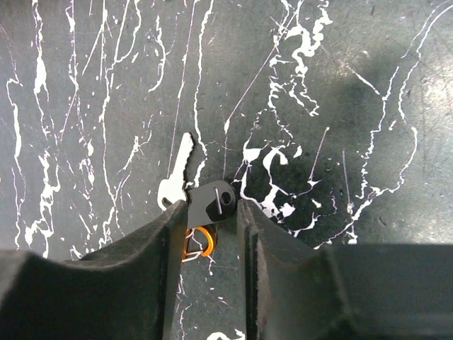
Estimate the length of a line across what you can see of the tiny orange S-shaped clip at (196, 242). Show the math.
Physical size ≈ 1.7 cm
Endpoints: (193, 229), (200, 255)
Apparent size = √((200 - 193)² + (255 - 229)²) = 27 px
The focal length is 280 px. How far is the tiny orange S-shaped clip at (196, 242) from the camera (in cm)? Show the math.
Depth = focal length · physical size / apparent size = 280 · 1.7 / 27 = 17.6 cm
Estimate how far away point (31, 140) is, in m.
0.232
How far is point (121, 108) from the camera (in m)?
0.177
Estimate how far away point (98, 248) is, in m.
0.226
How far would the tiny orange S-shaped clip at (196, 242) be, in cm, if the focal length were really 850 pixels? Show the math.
Depth = focal length · physical size / apparent size = 850 · 1.7 / 27 = 53.5 cm
